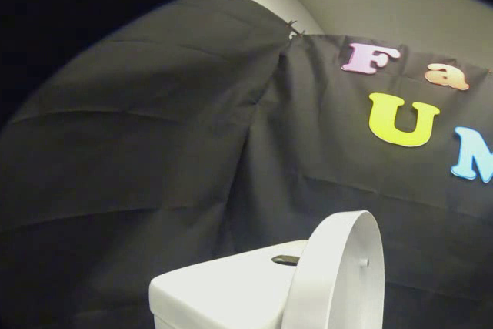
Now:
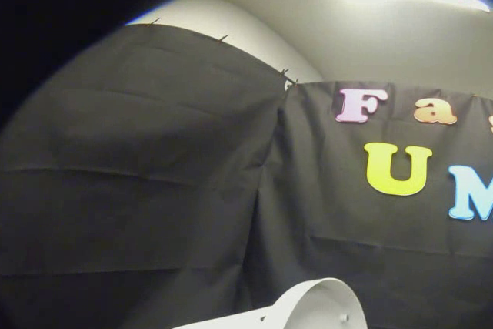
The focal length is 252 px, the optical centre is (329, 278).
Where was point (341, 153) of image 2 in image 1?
[343, 99]
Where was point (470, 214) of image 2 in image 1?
[472, 174]
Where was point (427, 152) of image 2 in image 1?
[434, 110]
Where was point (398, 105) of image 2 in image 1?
[409, 65]
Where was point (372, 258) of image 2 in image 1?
[367, 206]
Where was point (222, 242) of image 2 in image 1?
[206, 180]
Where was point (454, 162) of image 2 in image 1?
[461, 124]
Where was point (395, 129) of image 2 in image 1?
[404, 85]
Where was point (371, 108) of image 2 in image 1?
[381, 62]
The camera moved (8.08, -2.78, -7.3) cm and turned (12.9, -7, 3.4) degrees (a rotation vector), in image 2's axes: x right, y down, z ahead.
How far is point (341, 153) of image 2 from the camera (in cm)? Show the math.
Match in image 1: (343, 99)
Lens distortion: too large to triangulate
Depth by eye ~ 121.3 cm
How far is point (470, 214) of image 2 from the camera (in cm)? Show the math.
Match in image 1: (472, 174)
Lens distortion: too large to triangulate
Depth by eye ~ 105.0 cm
